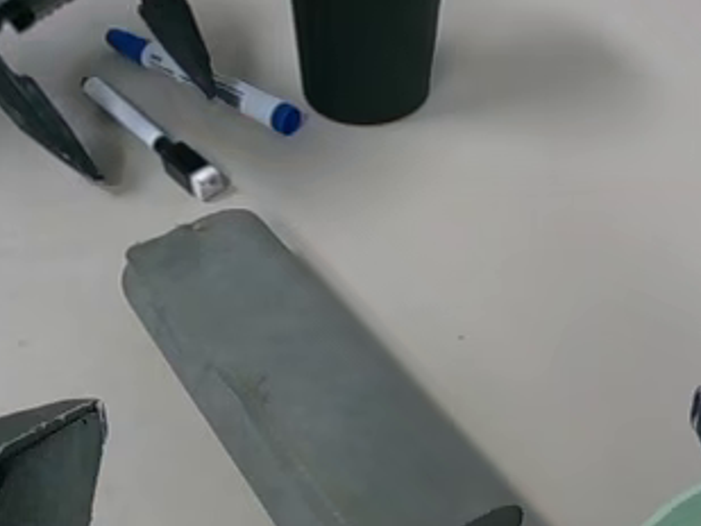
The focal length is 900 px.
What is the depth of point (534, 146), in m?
0.380
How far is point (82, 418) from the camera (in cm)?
9.8
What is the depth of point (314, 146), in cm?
39.0
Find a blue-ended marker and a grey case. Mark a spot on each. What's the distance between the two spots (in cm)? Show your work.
Blue-ended marker: at (246, 98), depth ≈ 39.5 cm
Grey case: at (370, 484), depth ≈ 25.0 cm
Difference in the image plane ≈ 15.2 cm
Depth difference = 39.5 - 25.0 = 14.5 cm
Straight-line distance = sqrt(difference in the image plane^2 + depth difference^2) = sqrt(15.2^2 + 14.5^2) = 21.0 cm
